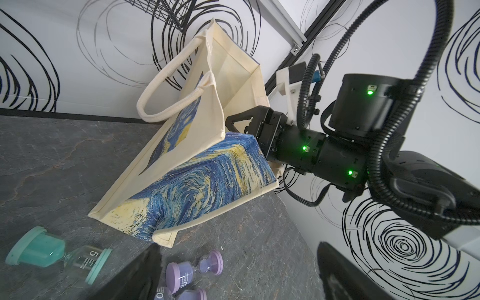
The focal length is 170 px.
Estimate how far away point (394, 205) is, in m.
0.164
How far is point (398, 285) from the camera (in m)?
0.508
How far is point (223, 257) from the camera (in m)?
0.398
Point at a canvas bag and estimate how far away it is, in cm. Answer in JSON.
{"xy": [235, 93], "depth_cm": 46.4}
